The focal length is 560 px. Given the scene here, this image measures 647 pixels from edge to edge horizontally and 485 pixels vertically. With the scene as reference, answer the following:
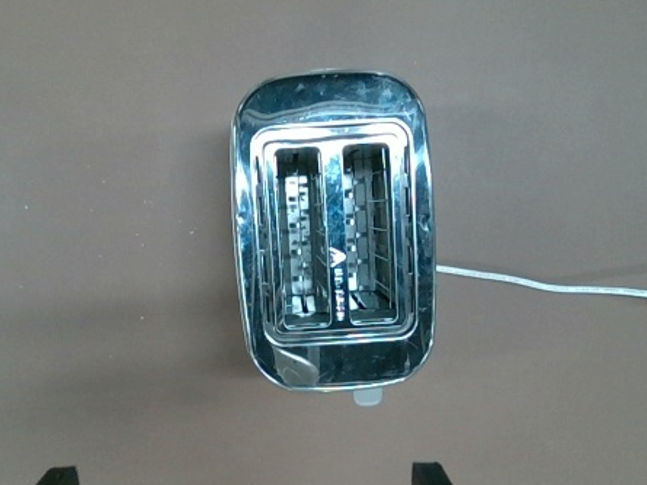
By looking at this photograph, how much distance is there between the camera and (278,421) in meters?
0.63

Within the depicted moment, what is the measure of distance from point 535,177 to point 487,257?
3.91 inches

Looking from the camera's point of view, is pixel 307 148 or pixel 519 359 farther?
pixel 519 359

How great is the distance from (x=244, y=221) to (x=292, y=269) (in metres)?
0.06

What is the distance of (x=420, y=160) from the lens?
0.44m

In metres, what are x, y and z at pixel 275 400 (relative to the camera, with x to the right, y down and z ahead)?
(-0.055, 0.178, 0.624)

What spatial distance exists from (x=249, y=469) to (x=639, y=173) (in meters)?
0.54

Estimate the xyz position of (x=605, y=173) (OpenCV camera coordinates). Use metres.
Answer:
(0.303, -0.074, 0.631)

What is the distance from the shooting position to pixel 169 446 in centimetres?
62.0

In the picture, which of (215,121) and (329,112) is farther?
(215,121)

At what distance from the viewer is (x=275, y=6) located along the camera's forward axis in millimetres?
596

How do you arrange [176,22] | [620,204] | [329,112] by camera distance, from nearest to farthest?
1. [329,112]
2. [176,22]
3. [620,204]

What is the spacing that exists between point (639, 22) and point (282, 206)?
1.476 ft

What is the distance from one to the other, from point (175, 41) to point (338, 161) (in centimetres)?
27.3

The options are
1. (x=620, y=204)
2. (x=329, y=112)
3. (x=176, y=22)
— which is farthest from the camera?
(x=620, y=204)

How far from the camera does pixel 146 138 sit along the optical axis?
0.60m

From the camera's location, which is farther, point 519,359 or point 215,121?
point 519,359

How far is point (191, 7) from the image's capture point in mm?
591

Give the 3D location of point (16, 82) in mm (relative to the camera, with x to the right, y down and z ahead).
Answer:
(-327, -171, 582)

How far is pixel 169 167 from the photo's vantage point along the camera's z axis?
59.9 cm

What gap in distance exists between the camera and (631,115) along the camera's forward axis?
62.8 centimetres

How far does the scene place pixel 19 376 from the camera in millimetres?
602

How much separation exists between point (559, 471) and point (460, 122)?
0.41 meters
